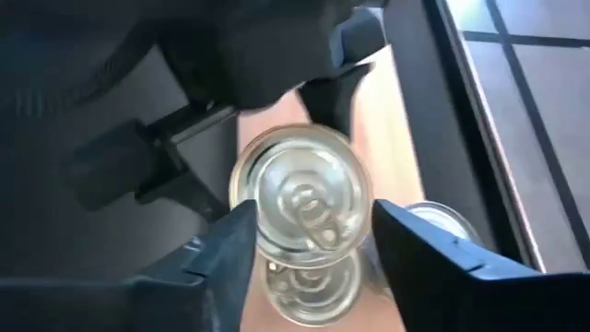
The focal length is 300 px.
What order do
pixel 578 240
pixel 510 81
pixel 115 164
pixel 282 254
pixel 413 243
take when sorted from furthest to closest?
pixel 510 81 > pixel 578 240 > pixel 282 254 > pixel 115 164 > pixel 413 243

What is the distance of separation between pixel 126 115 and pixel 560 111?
2099 millimetres

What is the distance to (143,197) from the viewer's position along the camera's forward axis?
14.1cm

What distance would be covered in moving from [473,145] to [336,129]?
30.3 centimetres

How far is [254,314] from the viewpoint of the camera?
280 mm

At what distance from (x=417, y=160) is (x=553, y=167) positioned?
5.143 ft

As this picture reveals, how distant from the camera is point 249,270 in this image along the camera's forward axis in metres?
0.090

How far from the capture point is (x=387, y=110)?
14.72 inches

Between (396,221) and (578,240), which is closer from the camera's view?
(396,221)

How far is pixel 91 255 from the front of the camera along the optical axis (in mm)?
312

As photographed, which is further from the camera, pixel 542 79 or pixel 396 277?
pixel 542 79

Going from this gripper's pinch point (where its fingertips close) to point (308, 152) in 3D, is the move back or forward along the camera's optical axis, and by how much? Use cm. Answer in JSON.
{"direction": "forward", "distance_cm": 8.4}

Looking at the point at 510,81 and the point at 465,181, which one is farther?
the point at 510,81

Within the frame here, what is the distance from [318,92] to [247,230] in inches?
4.89

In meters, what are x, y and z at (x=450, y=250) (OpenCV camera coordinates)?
(0.036, 0.019, 0.067)

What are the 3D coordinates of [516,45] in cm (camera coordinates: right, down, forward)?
(133.6, -72.1, 177.2)

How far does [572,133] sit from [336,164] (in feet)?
6.582

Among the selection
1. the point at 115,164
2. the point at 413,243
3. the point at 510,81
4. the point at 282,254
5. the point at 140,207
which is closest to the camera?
the point at 413,243

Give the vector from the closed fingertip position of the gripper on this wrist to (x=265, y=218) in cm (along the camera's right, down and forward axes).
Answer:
(-2.7, 1.3, 7.2)

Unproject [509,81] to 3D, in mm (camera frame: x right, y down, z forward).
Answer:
(1211, -475, 1662)

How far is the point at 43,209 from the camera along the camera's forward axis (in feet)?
1.053

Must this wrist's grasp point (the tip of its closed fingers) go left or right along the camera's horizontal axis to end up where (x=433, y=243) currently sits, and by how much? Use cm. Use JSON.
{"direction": "right", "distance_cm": 2.3}

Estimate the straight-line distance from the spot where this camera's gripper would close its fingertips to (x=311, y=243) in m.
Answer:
0.075

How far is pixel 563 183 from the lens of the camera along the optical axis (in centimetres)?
144.8

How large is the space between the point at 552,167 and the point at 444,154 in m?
1.528

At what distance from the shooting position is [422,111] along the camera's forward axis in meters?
0.425

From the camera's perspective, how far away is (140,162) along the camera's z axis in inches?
5.40
